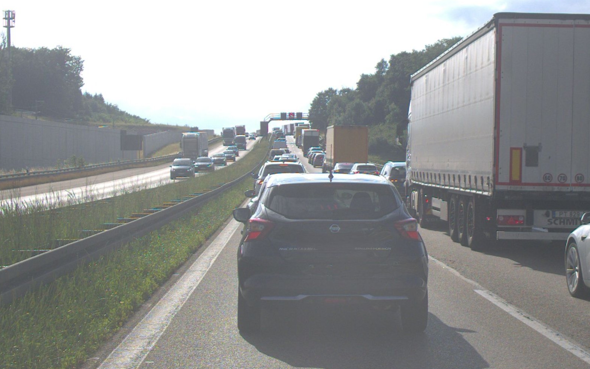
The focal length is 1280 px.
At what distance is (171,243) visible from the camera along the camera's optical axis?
2004cm

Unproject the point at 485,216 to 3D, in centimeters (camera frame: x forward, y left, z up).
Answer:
(2356, -349, -57)

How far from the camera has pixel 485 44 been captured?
23168 mm

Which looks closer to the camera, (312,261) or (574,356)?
(574,356)

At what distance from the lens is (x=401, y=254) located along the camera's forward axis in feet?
36.8

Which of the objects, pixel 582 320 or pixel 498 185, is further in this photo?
pixel 498 185

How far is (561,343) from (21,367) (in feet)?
16.2

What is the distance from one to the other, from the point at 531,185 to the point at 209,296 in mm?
7461

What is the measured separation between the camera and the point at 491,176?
21.3 meters

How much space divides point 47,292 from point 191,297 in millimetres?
3941

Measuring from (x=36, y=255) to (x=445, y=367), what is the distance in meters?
3.77

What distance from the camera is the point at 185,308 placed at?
1378 centimetres

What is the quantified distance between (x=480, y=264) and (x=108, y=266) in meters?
8.57

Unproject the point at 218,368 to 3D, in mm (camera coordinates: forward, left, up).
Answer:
(9967, 594, -1418)

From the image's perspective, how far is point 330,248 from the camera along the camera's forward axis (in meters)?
11.2

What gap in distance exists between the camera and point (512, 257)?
21.9 metres

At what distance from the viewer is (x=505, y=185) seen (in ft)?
67.3

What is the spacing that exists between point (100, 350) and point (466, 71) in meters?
16.3

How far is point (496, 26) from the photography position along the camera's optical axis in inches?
826

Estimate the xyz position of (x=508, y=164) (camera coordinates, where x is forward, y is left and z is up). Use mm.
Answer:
(20750, -3454, 329)

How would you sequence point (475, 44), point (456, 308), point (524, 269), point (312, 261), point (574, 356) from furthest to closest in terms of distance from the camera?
point (475, 44) → point (524, 269) → point (456, 308) → point (312, 261) → point (574, 356)

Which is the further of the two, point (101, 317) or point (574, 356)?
point (101, 317)

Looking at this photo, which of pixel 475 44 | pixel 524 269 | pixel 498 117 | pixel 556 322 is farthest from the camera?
pixel 475 44
